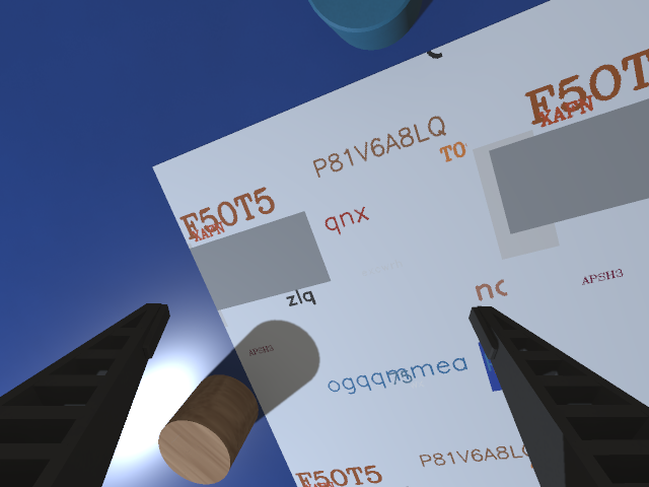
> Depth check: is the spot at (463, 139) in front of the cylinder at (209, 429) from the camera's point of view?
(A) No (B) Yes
B
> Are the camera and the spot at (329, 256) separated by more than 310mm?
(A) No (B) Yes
A
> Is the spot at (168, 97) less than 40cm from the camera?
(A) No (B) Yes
B
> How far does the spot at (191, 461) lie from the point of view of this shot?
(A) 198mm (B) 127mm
A
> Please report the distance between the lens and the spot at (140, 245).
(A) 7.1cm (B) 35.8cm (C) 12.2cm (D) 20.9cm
D
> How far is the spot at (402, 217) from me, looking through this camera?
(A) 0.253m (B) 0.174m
B
